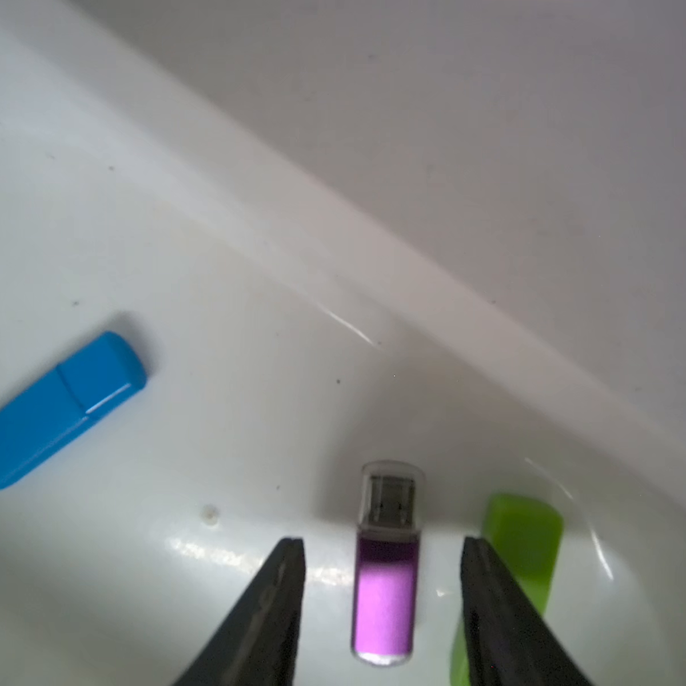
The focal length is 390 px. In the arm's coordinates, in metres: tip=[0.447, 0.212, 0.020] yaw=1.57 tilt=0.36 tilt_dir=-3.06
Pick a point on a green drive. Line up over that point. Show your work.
Green drive: at (523, 547)
Going straight down, the gripper lands at: (373, 543)
Gap right in the picture ≈ 0.039 m
Gap up in the picture ≈ 0.001 m
Picture right, in the arm's axes = (cos(yaw), sin(yaw)) = (cos(1.57), sin(1.57)) = (0.001, 1.000)
Picture up, in the arm's axes = (-sin(yaw), cos(yaw)) = (-1.000, 0.001)
Move = gap right × picture right + gap up × picture up = 0.039 × (0.001, 1.000) + 0.001 × (-1.000, 0.001) = (-0.001, 0.039) m
New position = tip + move = (0.447, 0.212) + (-0.001, 0.039) = (0.446, 0.251) m
Length of the move = √((-0.001)² + 0.039²) = 0.039 m
Lined up before moving (within 0.02 m)? 0.039 ≥ 0.02, so no
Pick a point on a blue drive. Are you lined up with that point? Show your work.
Blue drive: at (55, 410)
Going straight down, the gripper lands at: (373, 543)
Gap right in the picture ≈ -0.085 m
Gap up in the picture ≈ 0.032 m
Picture right, in the arm's axes = (cos(yaw), sin(yaw)) = (cos(1.57), sin(1.57)) = (0.001, 1.000)
Picture up, in the arm's axes = (-sin(yaw), cos(yaw)) = (-1.000, 0.001)
Move = gap right × picture right + gap up × picture up = -0.085 × (0.001, 1.000) + 0.032 × (-1.000, 0.001) = (-0.032, -0.085) m
New position = tip + move = (0.447, 0.212) + (-0.032, -0.085) = (0.415, 0.127) m
Length of the move = √((-0.032)² + (-0.085)²) = 0.091 m
Lined up (within 0.02 m)? 0.091 ≥ 0.02, so no
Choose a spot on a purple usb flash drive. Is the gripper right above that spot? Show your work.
Purple usb flash drive: at (384, 594)
Going straight down, the gripper lands at: (373, 543)
Gap right in the picture ≈ 0.003 m
Gap up in the picture ≈ -0.012 m
Picture right, in the arm's axes = (cos(yaw), sin(yaw)) = (cos(1.57), sin(1.57)) = (0.001, 1.000)
Picture up, in the arm's axes = (-sin(yaw), cos(yaw)) = (-1.000, 0.001)
Move = gap right × picture right + gap up × picture up = 0.003 × (0.001, 1.000) + (-0.012) × (-1.000, 0.001) = (0.012, 0.003) m
New position = tip + move = (0.447, 0.212) + (0.012, 0.003) = (0.459, 0.215) m
Length of the move = √(0.012² + 0.003²) = 0.012 m
Lined up (within 0.02 m)? 0.012 < 0.02, so yes
